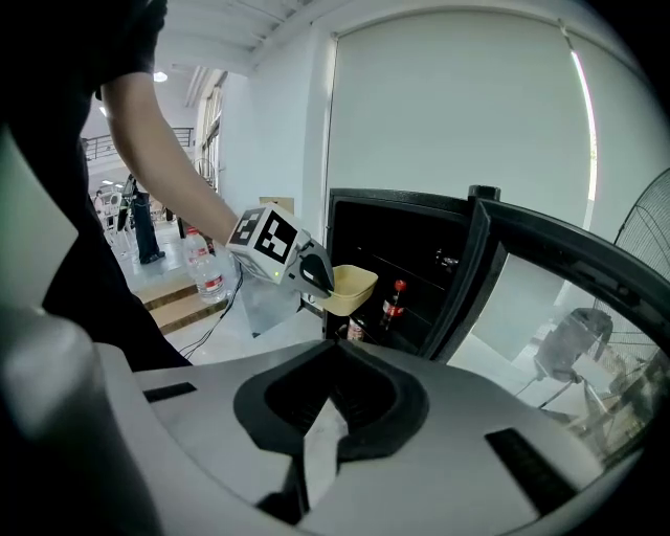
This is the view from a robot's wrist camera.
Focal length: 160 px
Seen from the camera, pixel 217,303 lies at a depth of 53 inches.
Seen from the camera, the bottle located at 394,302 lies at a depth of 17 inches.
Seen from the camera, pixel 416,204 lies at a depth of 10 inches.
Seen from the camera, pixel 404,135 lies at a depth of 32 inches.
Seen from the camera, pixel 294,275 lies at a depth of 10 inches.
